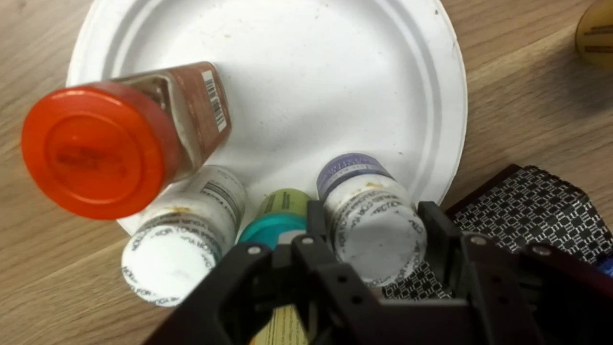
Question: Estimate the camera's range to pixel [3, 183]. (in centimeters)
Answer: 23 centimeters.

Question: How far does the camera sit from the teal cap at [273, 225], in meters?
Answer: 0.17 meters.

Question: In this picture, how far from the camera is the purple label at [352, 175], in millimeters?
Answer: 172 millimeters.

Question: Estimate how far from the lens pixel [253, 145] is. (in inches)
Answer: 9 inches.

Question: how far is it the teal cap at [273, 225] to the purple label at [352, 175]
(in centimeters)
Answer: 5 centimeters.

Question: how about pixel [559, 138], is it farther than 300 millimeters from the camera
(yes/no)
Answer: No.

